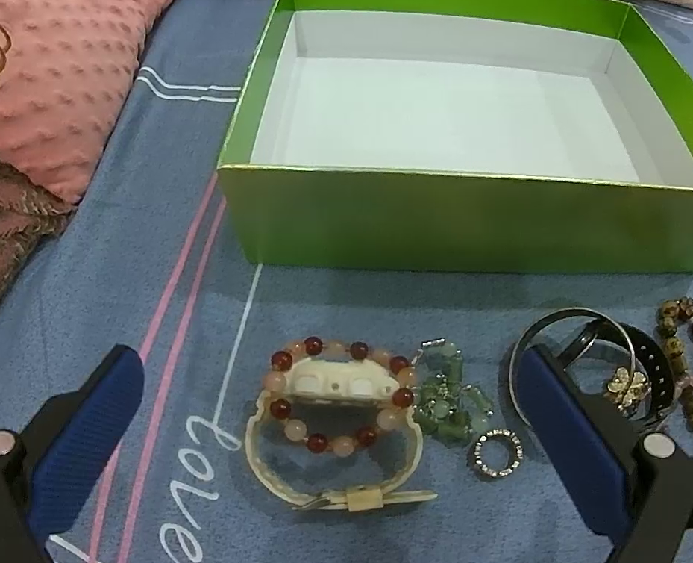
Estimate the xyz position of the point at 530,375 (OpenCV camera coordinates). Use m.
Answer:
(0.044, 0.024, 0.103)

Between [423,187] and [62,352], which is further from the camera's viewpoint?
[62,352]

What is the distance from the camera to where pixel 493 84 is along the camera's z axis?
0.31m

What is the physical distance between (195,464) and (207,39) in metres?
0.35

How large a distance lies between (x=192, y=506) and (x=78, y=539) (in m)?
0.06

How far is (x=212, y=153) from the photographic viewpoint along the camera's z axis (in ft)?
0.92

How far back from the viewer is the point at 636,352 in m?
0.19

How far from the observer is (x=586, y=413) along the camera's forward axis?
0.08 metres

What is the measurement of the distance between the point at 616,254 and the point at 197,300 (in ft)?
0.72

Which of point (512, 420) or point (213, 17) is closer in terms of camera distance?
point (512, 420)

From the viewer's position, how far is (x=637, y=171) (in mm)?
268

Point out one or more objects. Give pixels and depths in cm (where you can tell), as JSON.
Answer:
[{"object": "ring", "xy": [497, 453]}, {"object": "green box", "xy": [477, 229], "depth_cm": 19.9}, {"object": "red bead bracelet", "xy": [319, 401]}, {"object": "cream watch", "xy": [327, 481], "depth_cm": 18.1}]

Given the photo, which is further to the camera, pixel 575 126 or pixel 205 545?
pixel 575 126

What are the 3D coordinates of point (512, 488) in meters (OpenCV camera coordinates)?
(0.072, 0.092, 0.177)

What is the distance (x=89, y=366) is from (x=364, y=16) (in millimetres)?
298

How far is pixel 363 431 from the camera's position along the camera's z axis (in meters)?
0.16

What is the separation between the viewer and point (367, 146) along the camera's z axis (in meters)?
0.28

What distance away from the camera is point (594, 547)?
159 millimetres
